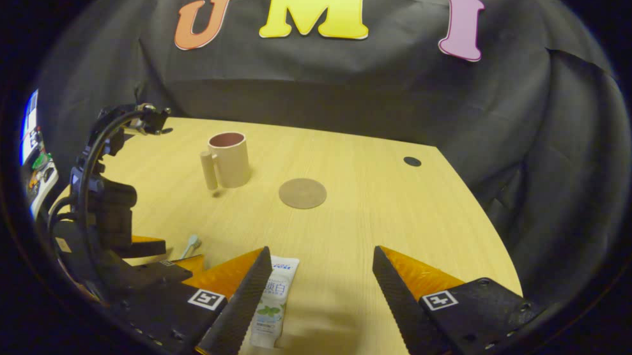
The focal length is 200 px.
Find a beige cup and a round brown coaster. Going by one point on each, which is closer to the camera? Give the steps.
Beige cup: pixel (226, 155), depth ≈ 33.0 cm
Round brown coaster: pixel (303, 193), depth ≈ 37.6 cm
Comparison: 33.0 < 37.6
Closer: beige cup
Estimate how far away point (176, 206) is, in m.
0.30
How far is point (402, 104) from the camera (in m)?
0.57
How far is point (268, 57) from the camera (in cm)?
53.8
